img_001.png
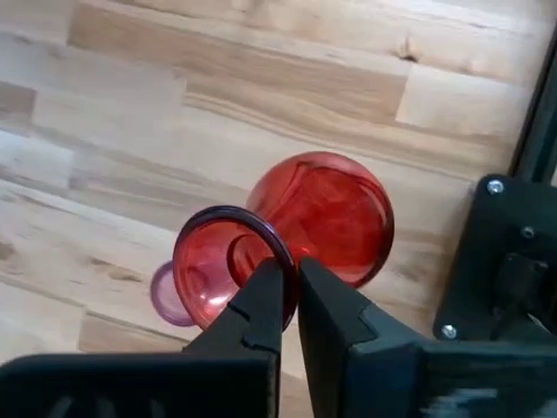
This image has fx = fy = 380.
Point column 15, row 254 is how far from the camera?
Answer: 337 mm
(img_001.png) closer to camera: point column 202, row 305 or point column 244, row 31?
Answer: point column 202, row 305
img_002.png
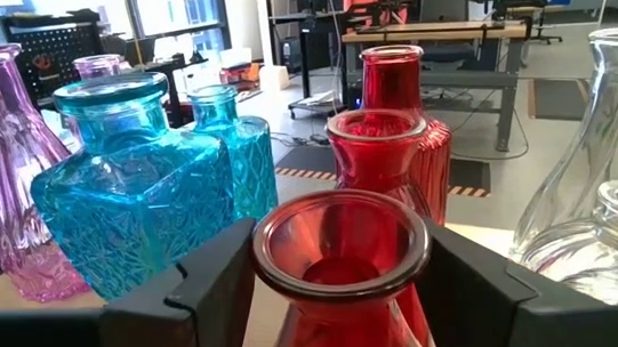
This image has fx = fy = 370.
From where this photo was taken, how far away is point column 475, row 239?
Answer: 246 mm
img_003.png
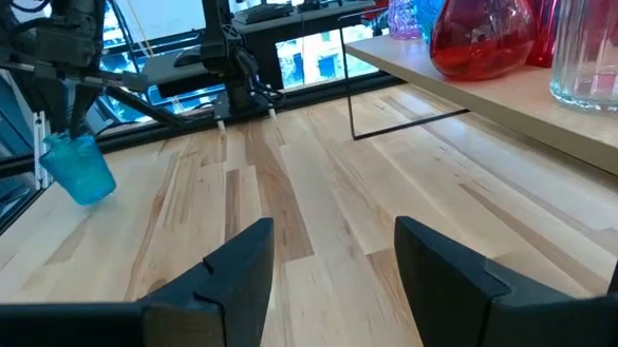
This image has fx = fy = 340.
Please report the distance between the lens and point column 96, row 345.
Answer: 36 mm
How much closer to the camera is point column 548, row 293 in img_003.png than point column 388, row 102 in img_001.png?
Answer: 233 mm
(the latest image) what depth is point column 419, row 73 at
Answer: 285 mm
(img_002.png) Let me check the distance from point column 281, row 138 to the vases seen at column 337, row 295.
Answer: 3189 mm
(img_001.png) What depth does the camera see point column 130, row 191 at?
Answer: 322 mm
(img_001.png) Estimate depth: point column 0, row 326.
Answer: 343 mm
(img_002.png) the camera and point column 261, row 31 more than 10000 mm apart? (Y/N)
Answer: N
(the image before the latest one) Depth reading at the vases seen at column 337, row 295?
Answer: 75 mm
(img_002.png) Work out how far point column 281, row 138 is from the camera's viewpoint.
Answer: 3237 mm
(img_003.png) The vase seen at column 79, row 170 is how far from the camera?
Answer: 440 mm
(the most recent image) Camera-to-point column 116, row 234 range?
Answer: 419 mm
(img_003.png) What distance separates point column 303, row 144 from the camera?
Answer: 565 mm
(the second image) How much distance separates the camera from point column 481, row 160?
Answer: 2567 mm
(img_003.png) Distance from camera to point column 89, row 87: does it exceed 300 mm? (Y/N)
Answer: Y
